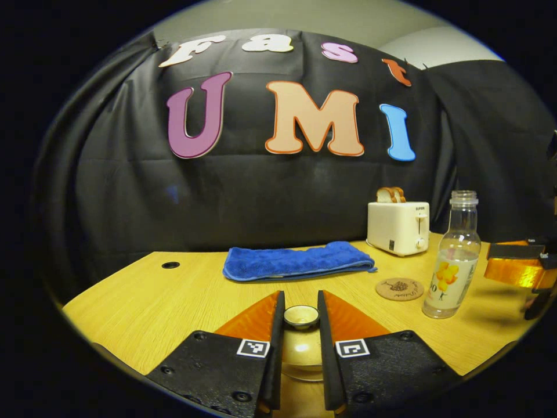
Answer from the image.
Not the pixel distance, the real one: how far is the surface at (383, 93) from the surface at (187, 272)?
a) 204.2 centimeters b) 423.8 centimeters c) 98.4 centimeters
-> c) 98.4 centimeters
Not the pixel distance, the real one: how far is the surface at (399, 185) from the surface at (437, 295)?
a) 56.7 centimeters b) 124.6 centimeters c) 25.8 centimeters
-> a) 56.7 centimeters
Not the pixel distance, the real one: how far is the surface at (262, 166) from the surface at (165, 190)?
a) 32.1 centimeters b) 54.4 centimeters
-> a) 32.1 centimeters
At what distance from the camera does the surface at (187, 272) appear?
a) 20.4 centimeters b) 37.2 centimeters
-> b) 37.2 centimeters
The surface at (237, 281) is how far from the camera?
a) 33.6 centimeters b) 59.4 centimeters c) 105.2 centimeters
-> a) 33.6 centimeters
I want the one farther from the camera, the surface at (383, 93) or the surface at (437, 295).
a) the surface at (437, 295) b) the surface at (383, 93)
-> b) the surface at (383, 93)
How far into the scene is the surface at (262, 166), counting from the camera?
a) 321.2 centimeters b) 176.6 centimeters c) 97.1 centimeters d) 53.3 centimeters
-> d) 53.3 centimeters
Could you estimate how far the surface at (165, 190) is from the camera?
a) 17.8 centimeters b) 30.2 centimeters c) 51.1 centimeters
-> c) 51.1 centimeters
